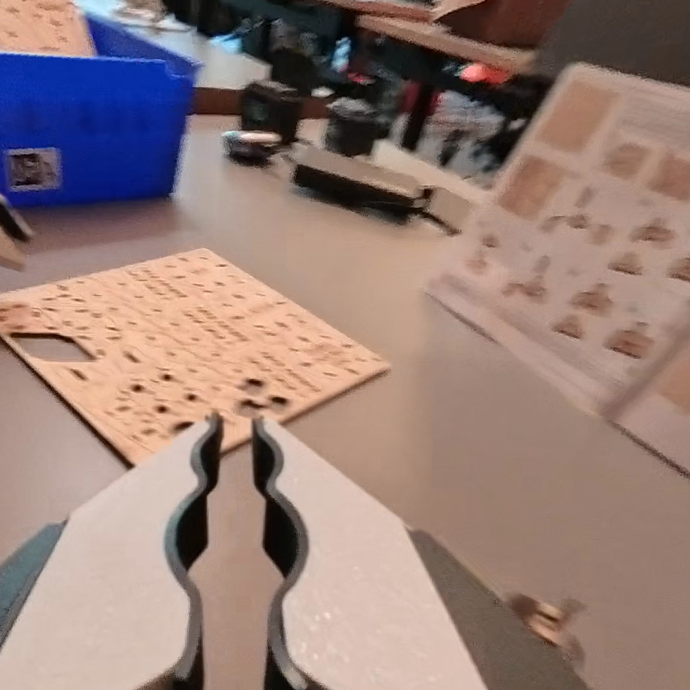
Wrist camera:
Ranking the open instruction booklet at pixel column 687, row 309 and point column 115, row 447 by distance from the camera, which comes out farther? Return JSON.

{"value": "open instruction booklet at pixel column 687, row 309"}

Estimate how far from the lens point column 578, row 604 is. [inches] A rough figure will do. Return JSON.

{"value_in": 9}

Which one is more distant from the lens: point column 80, row 552 or point column 589, row 592? Return JSON.

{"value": "point column 589, row 592"}

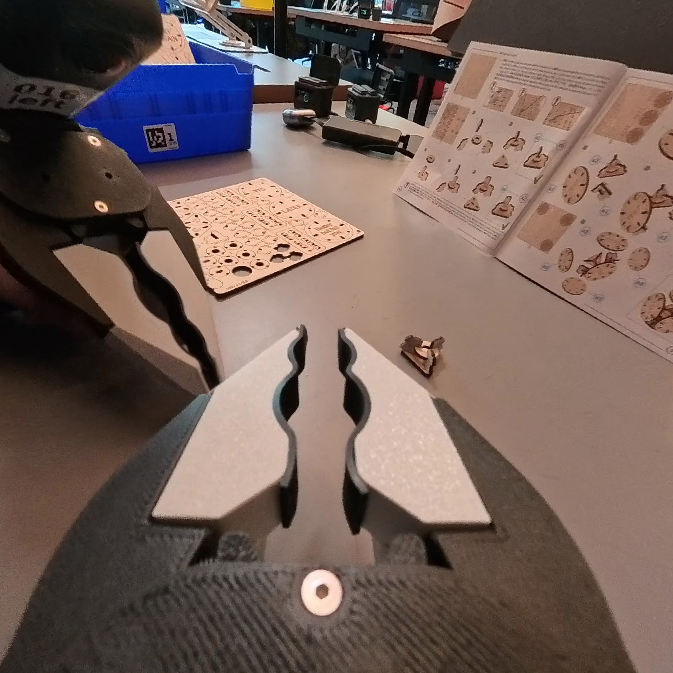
Ranking the small wooden assembly at pixel column 422, row 353 and point column 41, row 187 by distance from the camera, which comes out farther? Return JSON.

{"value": "small wooden assembly at pixel column 422, row 353"}

Estimate how far from the lens the grey table at pixel column 487, row 415 is. [inches] A rough figure will do. Return JSON.

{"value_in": 9}

Which one is more distant from the lens: point column 179, row 372 or point column 606, row 222? Return JSON.

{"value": "point column 606, row 222"}

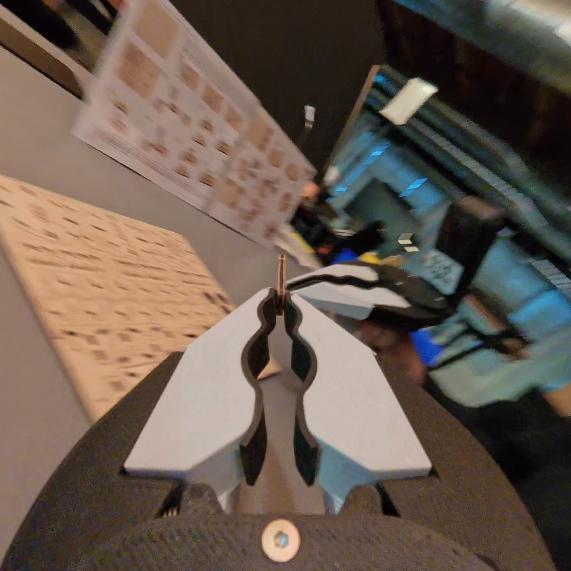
Ranking point column 48, row 263 and point column 343, row 91 by distance from the camera, which comes out farther? Return JSON.

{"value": "point column 343, row 91"}

Estimate how far from the lens the printed paper sheet at pixel column 194, row 128 is. [inches] A rough figure will do. Return JSON.

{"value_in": 17}

Which one is more distant from the lens: point column 267, row 158 or point column 431, row 22? Return JSON.

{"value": "point column 431, row 22"}

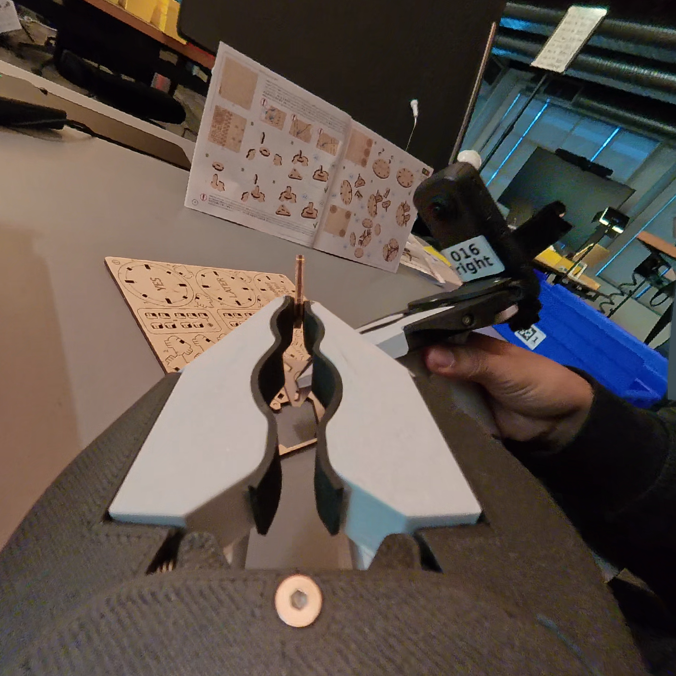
Ranking point column 15, row 513 and point column 125, row 442 by distance from the camera, which comes out farther? Return JSON.

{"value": "point column 15, row 513"}

Estimate how far from the lens point column 319, row 356 is. [inches] A rough figure will do. Return JSON.

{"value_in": 4}

Which one is more distant from the lens: point column 52, row 325 or point column 495, row 509? Return JSON.

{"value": "point column 52, row 325"}

